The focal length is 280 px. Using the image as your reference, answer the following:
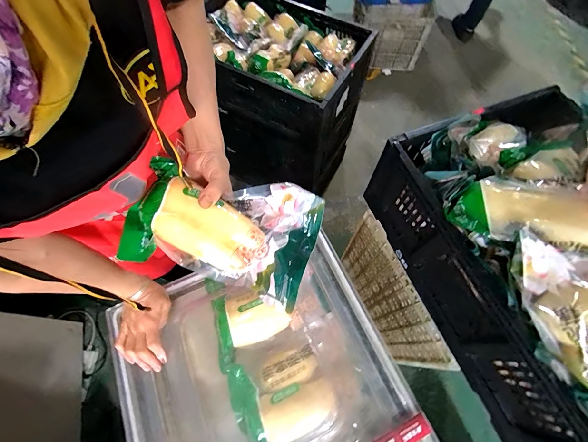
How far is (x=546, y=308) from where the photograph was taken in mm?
344

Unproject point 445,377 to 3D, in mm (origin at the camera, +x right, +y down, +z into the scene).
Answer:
(570, 590, 1043)

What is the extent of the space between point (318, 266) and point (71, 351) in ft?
2.909

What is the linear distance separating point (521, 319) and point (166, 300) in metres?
0.562

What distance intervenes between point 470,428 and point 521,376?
0.755 metres

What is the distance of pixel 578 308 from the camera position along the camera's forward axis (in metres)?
0.328

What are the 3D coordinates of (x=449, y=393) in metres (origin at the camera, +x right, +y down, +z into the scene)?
(0.577, 0.637, 1.023)

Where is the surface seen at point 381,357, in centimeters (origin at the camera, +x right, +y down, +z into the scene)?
(16.2, 25.2, 51.2)

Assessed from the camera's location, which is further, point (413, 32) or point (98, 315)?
point (413, 32)

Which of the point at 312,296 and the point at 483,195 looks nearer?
the point at 483,195

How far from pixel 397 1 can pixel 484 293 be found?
5.516ft

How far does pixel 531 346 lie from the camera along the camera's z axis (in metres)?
0.368

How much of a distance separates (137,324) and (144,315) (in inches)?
0.95

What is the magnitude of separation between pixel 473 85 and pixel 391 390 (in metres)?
1.847

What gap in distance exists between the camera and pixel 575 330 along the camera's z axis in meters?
0.331

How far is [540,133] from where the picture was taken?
0.583 metres

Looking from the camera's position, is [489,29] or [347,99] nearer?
[347,99]

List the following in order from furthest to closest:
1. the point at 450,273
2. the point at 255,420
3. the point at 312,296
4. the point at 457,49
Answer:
1. the point at 457,49
2. the point at 312,296
3. the point at 450,273
4. the point at 255,420

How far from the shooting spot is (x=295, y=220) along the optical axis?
0.404 m

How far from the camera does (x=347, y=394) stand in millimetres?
459

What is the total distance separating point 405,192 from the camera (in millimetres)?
558

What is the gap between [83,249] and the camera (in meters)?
0.389

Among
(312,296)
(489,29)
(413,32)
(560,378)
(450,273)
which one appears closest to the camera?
(560,378)
